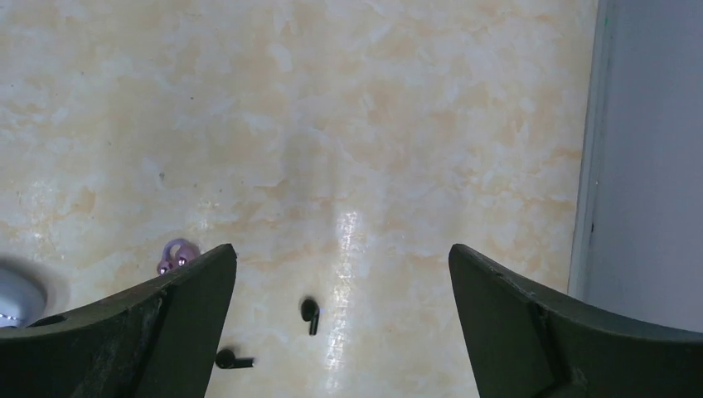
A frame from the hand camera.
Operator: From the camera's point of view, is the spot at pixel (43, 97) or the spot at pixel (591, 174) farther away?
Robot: the spot at pixel (591, 174)
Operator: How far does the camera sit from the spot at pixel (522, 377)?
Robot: ~8.7 centimeters
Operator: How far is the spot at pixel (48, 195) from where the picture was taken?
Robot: ~26.2 centimeters
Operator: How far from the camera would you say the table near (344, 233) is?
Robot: ~30.5 centimeters
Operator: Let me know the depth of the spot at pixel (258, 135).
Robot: ~29.0 centimeters
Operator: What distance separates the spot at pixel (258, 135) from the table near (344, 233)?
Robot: ~10.7 centimeters
